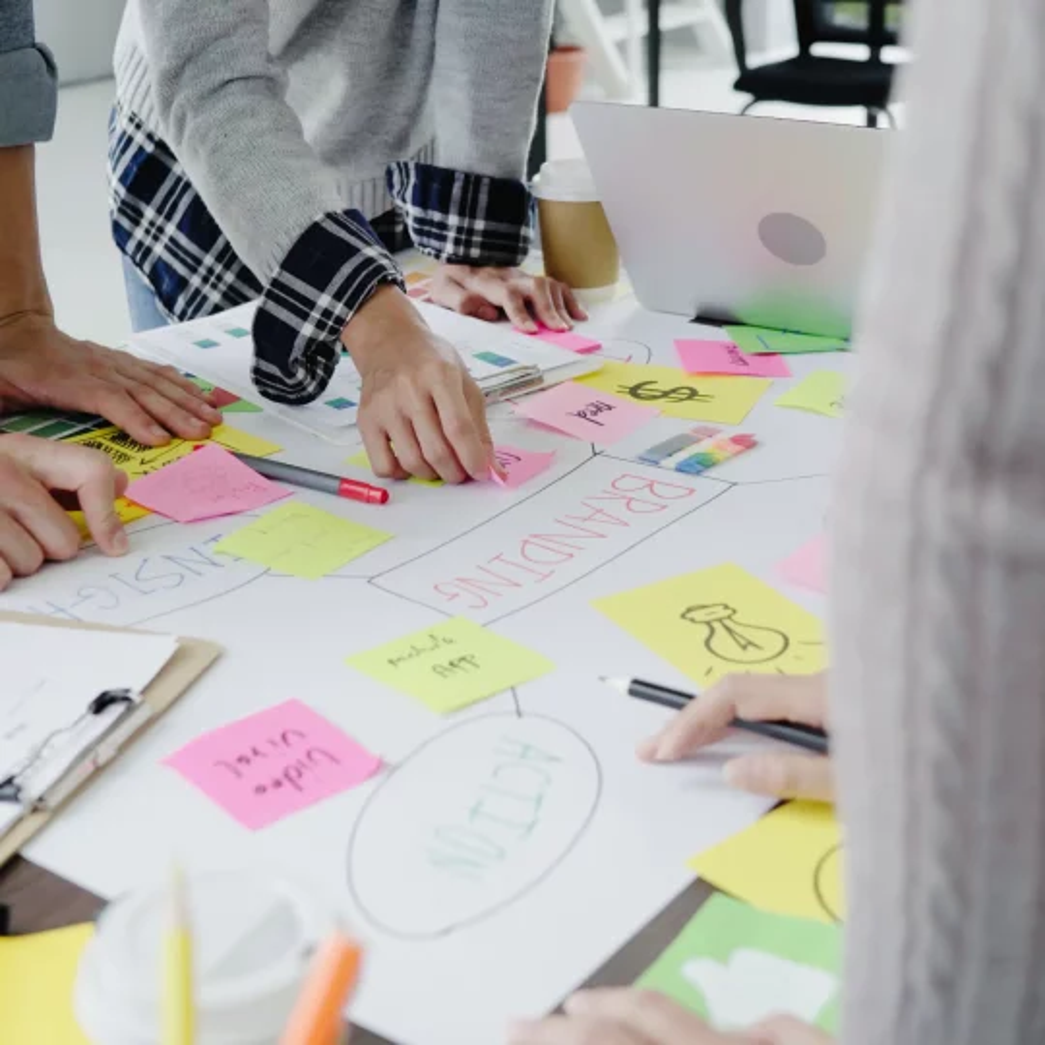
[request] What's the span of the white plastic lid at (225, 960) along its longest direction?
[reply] Approximately 100 mm.
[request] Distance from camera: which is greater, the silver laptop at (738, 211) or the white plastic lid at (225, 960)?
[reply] The silver laptop.
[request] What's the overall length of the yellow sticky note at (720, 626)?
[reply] Approximately 116 mm.
